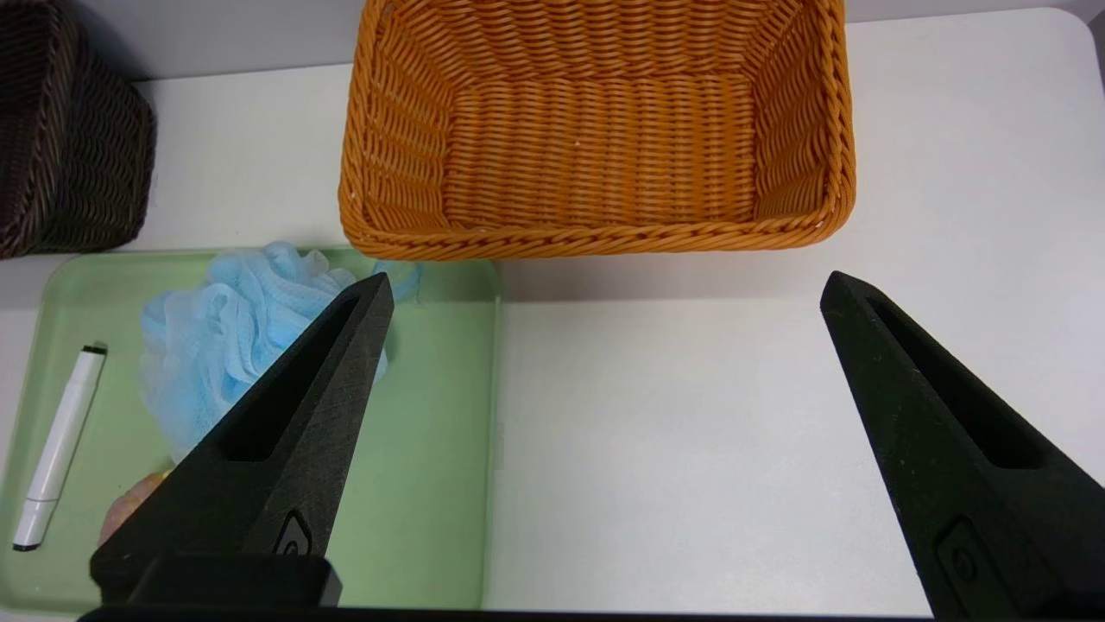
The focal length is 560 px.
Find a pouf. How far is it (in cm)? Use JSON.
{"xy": [233, 327], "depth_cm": 31.0}
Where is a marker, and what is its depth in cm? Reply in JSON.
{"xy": [56, 440], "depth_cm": 41.6}
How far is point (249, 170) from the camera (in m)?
0.46
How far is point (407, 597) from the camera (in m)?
0.37
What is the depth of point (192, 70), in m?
0.48
